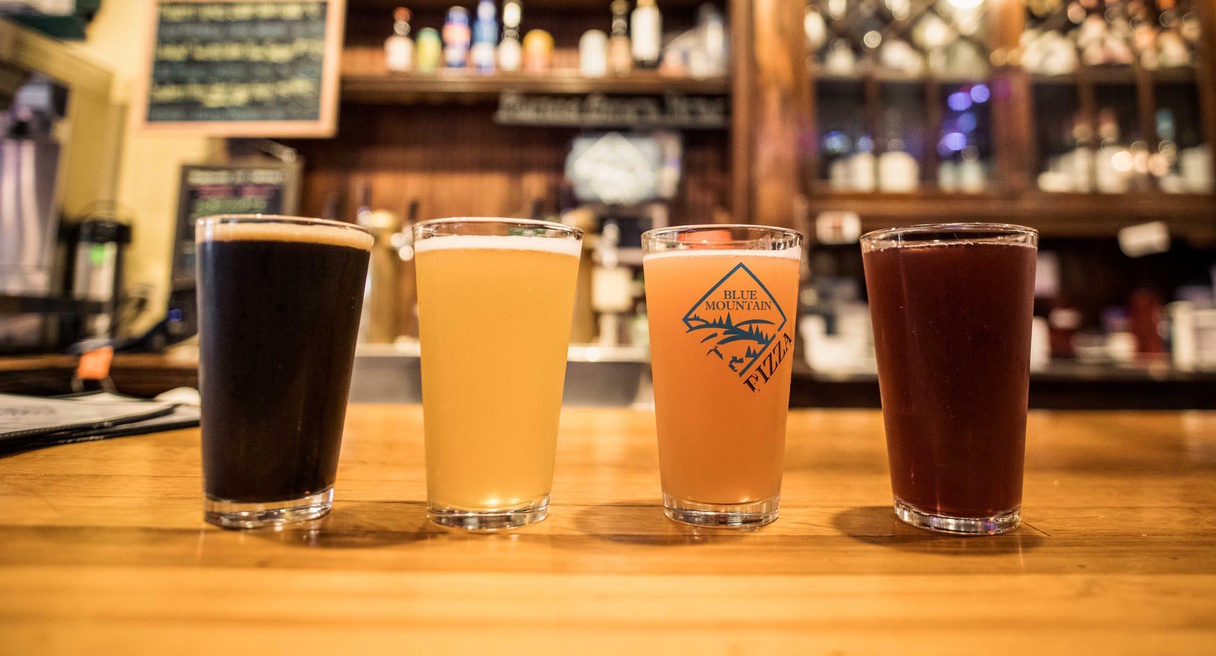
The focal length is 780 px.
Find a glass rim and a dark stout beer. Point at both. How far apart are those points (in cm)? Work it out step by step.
Glass rim: pixel (950, 229), depth ≈ 39.6 cm
Dark stout beer: pixel (276, 353), depth ≈ 38.6 cm
Difference in the image plane ≈ 34.2 cm
Depth difference = 39.6 - 38.6 = 1.0 cm
Total distance = sqrt(difference in the image plane^2 + depth difference^2) = sqrt(34.2^2 + 1.0^2) = 34.2 cm
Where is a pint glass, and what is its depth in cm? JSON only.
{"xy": [494, 364], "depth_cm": 39.7}
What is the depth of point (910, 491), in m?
0.404
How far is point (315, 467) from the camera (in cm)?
39.6
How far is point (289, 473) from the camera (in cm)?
38.9
